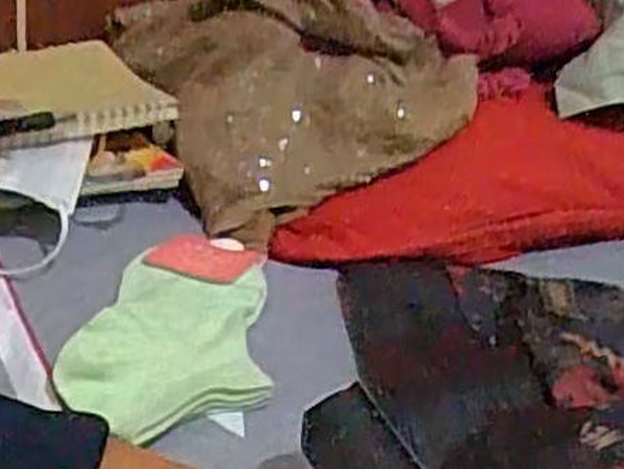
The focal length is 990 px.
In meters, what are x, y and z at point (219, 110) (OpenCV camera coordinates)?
(-0.062, -0.083, 0.660)

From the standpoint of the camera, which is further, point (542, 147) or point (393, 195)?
point (542, 147)

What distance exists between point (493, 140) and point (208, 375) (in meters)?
0.364

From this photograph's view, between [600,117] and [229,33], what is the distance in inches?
13.27

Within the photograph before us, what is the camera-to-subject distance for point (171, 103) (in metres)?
0.648

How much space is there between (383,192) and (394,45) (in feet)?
0.394

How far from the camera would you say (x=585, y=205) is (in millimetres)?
749

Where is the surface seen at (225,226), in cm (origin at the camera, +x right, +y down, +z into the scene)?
(-5.9, -0.5, 66.9)

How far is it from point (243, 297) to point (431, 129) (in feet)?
0.727

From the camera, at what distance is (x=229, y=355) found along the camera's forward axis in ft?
1.627

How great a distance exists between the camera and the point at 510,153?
2.492 feet

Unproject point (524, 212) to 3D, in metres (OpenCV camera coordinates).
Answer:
(0.155, -0.016, 0.730)

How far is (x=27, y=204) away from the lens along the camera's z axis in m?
0.555

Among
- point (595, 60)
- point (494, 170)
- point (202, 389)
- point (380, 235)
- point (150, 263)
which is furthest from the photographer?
point (595, 60)

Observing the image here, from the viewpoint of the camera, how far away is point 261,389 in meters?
0.472

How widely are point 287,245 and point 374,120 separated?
10.6cm

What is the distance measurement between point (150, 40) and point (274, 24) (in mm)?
86

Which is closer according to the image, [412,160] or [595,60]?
[412,160]

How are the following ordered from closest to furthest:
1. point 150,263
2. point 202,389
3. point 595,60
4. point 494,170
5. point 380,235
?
point 202,389 < point 150,263 < point 380,235 < point 494,170 < point 595,60

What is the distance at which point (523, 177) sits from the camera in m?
0.751

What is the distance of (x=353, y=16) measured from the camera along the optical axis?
2.192 ft

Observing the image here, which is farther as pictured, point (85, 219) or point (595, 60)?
point (595, 60)

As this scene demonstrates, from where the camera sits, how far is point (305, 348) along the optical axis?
504mm
